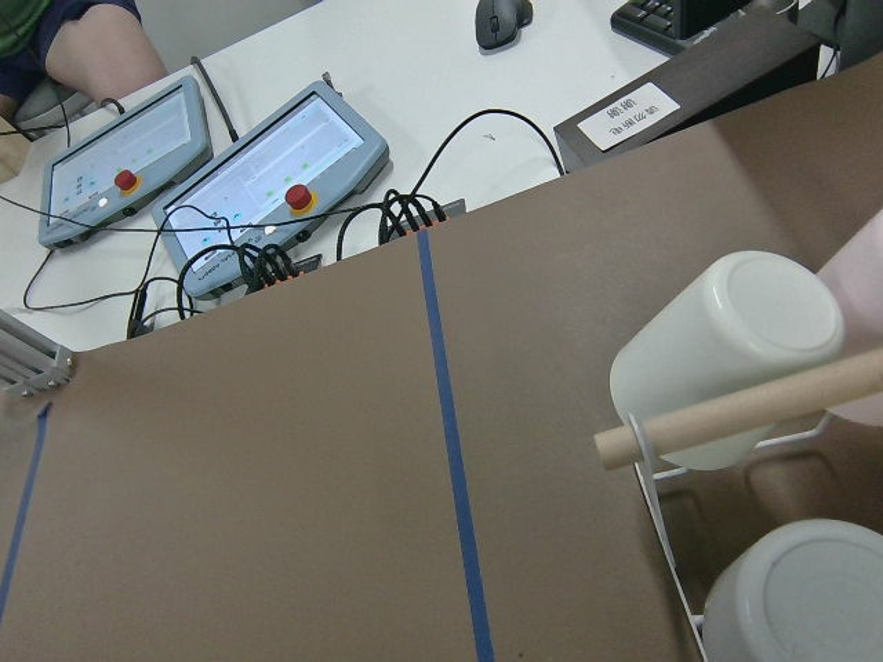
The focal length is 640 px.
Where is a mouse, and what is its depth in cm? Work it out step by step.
Position in the image: (491, 33)
Endpoints: (476, 24), (524, 24)
Size in pixels = 524 - 476 = 48 px
Real size ≈ 6.3 cm
Depth = focal length · real size / size in pixels = 640 · 6.3 / 48 = 84.0 cm
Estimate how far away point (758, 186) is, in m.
0.457
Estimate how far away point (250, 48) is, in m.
1.064
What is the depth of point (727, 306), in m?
0.245
